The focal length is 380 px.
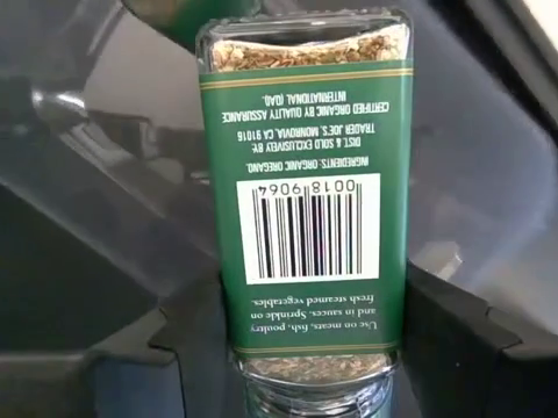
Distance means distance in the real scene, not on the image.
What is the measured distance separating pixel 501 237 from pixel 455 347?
175mm

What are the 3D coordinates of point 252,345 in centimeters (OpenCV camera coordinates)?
(-0.6, 3.1, 8.4)

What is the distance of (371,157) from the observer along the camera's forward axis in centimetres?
7.2

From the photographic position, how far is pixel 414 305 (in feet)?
0.273

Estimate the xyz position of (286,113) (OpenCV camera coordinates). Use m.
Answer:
(0.001, -0.018, 0.069)

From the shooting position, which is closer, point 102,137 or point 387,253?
point 387,253

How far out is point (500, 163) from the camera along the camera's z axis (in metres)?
0.203

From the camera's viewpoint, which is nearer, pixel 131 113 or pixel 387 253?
pixel 387 253

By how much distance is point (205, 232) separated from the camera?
0.210 metres

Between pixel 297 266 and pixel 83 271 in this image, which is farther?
pixel 83 271

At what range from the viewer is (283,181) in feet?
0.239

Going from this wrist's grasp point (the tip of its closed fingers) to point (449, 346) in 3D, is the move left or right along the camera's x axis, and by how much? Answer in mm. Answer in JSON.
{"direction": "right", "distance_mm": 24}

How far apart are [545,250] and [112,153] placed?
0.817 ft

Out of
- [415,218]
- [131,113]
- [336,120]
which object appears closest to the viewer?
[336,120]

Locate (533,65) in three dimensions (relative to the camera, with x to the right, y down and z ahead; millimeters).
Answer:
(120, -68, 178)

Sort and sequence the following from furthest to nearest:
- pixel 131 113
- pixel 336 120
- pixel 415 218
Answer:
pixel 415 218 → pixel 131 113 → pixel 336 120

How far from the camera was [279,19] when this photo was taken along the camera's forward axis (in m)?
0.069

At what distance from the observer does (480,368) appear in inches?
2.42

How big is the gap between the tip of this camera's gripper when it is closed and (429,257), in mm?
134

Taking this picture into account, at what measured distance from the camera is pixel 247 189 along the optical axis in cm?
7.4

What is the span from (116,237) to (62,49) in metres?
0.099

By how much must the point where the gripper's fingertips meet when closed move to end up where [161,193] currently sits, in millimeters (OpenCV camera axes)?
(-72, -29, 93)

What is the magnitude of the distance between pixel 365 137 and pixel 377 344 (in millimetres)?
46

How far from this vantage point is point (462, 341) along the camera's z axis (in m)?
0.067

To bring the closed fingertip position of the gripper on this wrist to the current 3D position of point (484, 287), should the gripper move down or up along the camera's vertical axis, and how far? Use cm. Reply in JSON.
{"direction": "down", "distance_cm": 2.7}

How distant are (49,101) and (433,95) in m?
0.194

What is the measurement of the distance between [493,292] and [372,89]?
0.675 ft
